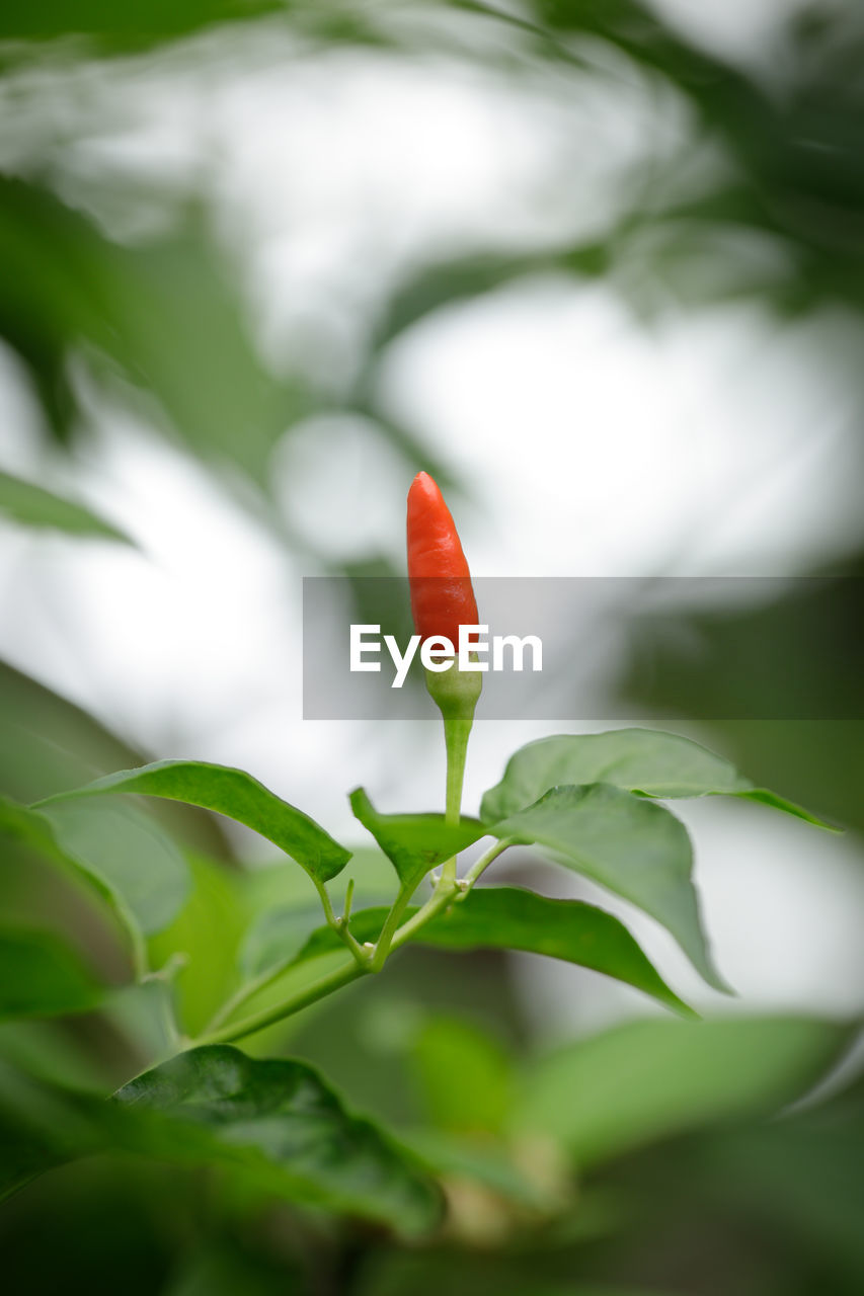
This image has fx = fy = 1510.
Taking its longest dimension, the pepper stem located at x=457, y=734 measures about 3 centimeters.
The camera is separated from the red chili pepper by 20 centimeters.
